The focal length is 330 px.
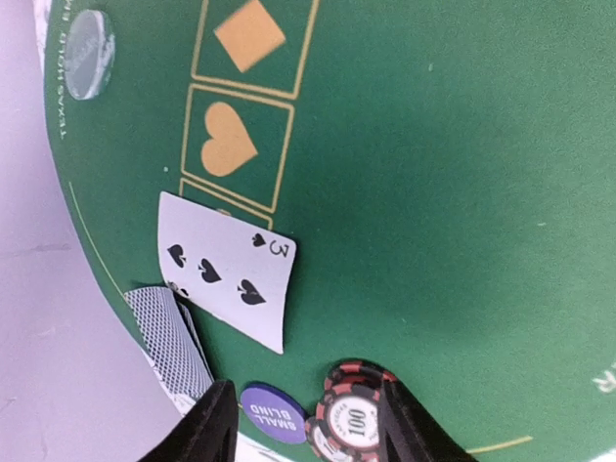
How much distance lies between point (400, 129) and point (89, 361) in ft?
1.084

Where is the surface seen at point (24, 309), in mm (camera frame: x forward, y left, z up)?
(223, 259, -73)

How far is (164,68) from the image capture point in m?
0.137

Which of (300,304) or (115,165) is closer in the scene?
(300,304)

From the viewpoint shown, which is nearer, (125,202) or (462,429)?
(462,429)

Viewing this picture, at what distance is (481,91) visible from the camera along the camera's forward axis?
8.2 centimetres

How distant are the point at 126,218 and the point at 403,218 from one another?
0.168 meters

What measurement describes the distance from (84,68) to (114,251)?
0.128 metres

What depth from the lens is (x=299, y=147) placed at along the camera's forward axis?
0.117 metres

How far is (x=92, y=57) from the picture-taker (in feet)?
0.500

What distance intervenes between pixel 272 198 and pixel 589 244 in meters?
0.115

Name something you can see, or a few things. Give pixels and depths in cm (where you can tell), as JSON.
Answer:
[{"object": "purple small-blind button", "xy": [275, 414], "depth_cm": 17.1}, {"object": "clear disc", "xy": [91, 54]}]

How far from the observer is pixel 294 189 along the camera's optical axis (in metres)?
0.123

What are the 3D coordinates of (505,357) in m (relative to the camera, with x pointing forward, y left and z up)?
(0.102, -0.072, -0.046)

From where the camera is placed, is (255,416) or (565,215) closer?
(565,215)

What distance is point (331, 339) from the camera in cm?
13.8

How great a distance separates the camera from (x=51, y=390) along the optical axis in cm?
22.0

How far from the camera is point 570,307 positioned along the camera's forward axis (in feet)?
0.280
